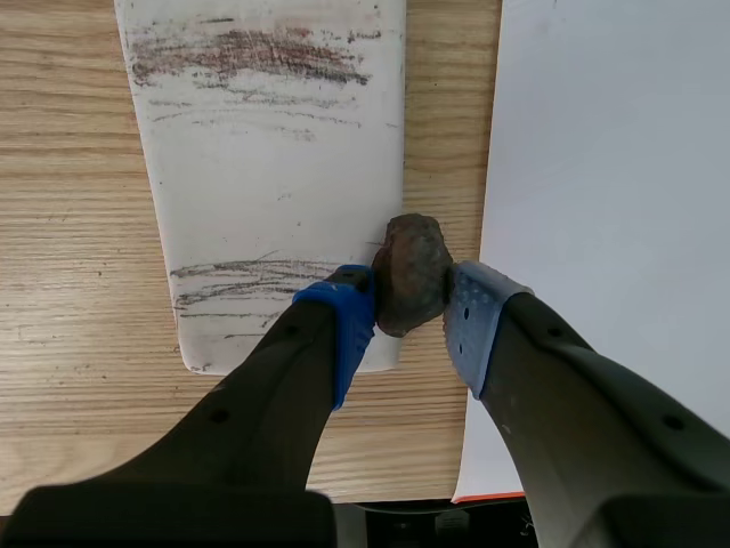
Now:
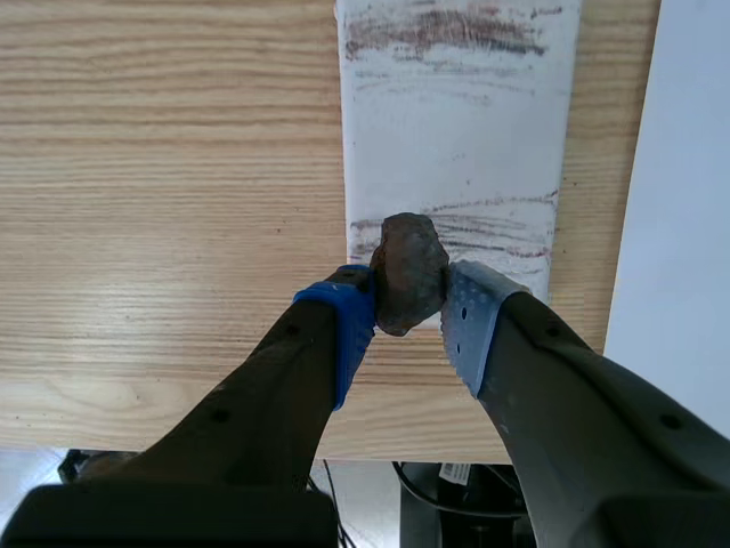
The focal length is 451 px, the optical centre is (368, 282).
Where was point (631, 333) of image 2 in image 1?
hidden
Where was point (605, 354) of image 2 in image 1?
hidden
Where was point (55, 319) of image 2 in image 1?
out of view
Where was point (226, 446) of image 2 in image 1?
on the gripper
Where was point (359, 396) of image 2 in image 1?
hidden
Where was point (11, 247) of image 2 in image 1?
out of view
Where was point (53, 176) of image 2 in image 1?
out of view
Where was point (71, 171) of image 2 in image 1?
out of view
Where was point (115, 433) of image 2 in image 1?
out of view
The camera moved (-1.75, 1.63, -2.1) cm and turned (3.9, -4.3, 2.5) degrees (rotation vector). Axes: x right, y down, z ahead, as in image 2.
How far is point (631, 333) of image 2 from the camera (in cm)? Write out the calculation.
In image 1: hidden, so can't triangulate
Depth ~ 15.0 cm
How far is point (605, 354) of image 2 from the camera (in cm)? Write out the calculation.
In image 1: hidden, so can't triangulate
Depth ~ 15.3 cm
